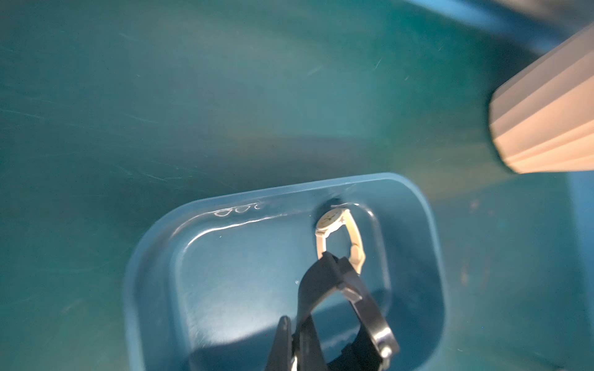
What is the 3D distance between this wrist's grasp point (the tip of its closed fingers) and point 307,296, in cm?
1.1

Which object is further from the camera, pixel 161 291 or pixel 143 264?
pixel 161 291

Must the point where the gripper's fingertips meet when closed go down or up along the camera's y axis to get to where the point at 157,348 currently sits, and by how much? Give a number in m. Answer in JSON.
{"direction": "down", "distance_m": 0.048}

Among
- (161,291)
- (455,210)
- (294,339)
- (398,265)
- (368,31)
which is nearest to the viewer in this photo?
(294,339)

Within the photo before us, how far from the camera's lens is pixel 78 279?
154mm

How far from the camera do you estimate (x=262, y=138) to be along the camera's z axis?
0.210m

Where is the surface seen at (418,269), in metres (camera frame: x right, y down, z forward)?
(0.121, 0.067, 0.201)

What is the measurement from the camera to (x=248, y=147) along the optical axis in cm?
20.4

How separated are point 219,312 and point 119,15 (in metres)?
0.256

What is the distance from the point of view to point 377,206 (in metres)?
0.220

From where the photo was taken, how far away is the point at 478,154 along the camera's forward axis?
0.323 m

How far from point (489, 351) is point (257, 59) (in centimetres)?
47.2

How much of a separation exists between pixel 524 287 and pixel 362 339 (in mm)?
424

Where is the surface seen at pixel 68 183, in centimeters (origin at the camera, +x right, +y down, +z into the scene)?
(-17.1, -0.9, 15.7)

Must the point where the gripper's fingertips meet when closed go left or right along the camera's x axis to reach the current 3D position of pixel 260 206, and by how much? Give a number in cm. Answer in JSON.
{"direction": "left", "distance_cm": 3.0}

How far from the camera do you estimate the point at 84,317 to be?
15.4 centimetres

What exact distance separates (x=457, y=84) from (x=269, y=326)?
0.410 meters

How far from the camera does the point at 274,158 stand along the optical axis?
0.212 meters

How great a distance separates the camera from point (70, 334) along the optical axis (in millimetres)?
150

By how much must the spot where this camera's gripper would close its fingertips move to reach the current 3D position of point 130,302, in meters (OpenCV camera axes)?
(-0.090, 0.004, 0.018)

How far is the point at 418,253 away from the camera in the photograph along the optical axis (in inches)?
7.80

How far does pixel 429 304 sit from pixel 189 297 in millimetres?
217

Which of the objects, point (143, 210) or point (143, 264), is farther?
point (143, 210)

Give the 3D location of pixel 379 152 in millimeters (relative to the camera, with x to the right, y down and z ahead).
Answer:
(107, -50, 259)

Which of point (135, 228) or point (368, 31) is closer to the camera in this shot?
point (135, 228)

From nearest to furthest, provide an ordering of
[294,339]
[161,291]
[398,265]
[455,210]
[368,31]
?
[294,339]
[161,291]
[398,265]
[368,31]
[455,210]

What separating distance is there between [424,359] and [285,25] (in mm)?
342
